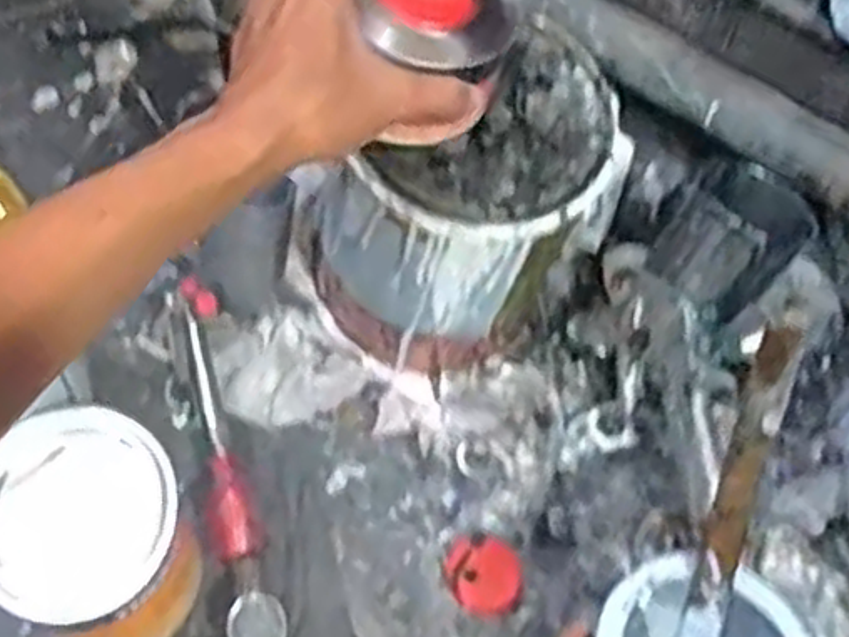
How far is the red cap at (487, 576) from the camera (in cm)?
65.5
